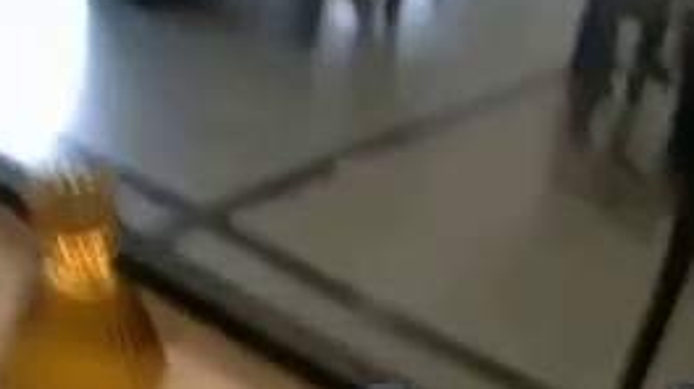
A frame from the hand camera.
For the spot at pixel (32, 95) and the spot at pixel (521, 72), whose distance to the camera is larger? the spot at pixel (521, 72)
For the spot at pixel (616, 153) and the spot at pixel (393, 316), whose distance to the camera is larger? the spot at pixel (616, 153)
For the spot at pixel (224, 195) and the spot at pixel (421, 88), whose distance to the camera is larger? the spot at pixel (421, 88)
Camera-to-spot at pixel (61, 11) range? approximately 3.58m
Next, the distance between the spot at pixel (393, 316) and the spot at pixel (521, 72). approximately 1.99m
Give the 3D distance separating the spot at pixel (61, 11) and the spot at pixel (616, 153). approximately 2.20m
